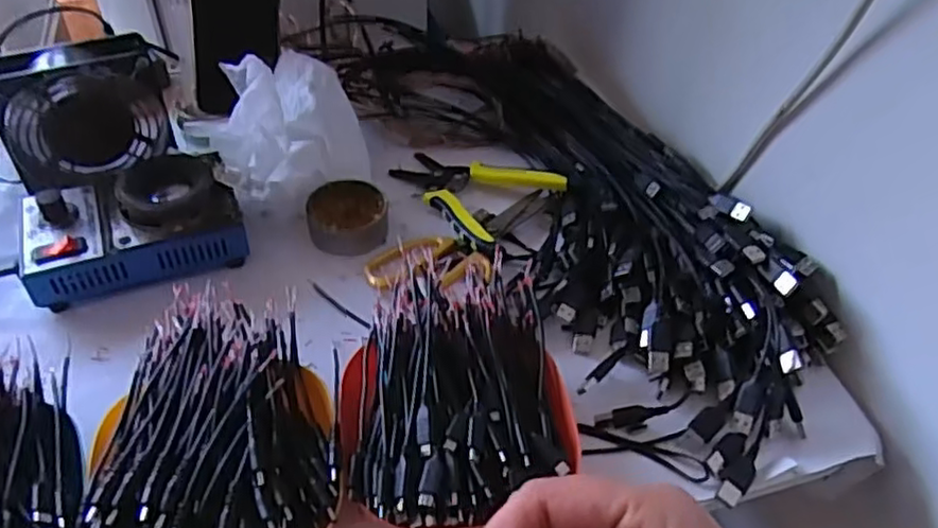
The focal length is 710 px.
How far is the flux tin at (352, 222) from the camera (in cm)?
58.0
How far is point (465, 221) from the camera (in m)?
0.60
